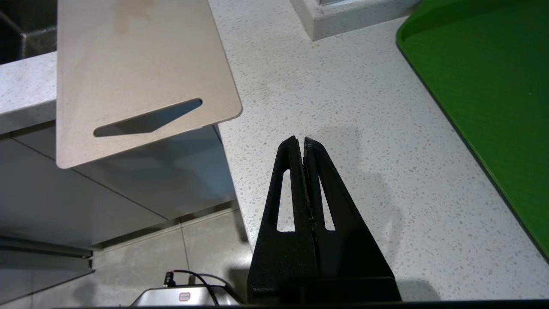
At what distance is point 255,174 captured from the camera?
0.333 metres

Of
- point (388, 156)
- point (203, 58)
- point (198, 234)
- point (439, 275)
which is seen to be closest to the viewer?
point (439, 275)

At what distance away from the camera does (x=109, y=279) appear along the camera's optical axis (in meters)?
1.037

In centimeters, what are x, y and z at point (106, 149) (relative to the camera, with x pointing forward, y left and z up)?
(35.6, 21.7, 0.9)

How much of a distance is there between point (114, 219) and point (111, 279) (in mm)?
341

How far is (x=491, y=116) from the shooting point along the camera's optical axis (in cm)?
34.6

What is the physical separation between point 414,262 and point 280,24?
381mm

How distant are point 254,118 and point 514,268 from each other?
1.078 ft

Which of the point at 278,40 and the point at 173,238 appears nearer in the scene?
the point at 278,40

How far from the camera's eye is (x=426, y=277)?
279 millimetres

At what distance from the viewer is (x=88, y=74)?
15.97 inches

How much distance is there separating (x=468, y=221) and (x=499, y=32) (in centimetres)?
30.3

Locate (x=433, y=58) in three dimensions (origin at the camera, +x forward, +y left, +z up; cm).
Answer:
(39.2, -22.7, 14.0)

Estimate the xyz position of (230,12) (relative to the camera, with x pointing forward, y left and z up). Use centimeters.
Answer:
(45.9, 7.5, 23.9)

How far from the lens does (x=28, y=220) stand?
71.3 centimetres

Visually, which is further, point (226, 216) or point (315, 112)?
point (226, 216)

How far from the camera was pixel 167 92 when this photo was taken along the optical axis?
386 millimetres

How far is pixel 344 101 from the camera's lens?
371 millimetres

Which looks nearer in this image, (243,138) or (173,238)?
(243,138)

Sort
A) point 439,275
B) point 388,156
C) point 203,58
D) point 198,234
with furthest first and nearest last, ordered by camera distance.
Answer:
point 198,234 → point 203,58 → point 388,156 → point 439,275

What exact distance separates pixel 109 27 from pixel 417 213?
1.739ft

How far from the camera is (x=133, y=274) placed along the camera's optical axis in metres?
1.040

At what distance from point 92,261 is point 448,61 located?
1.296 metres
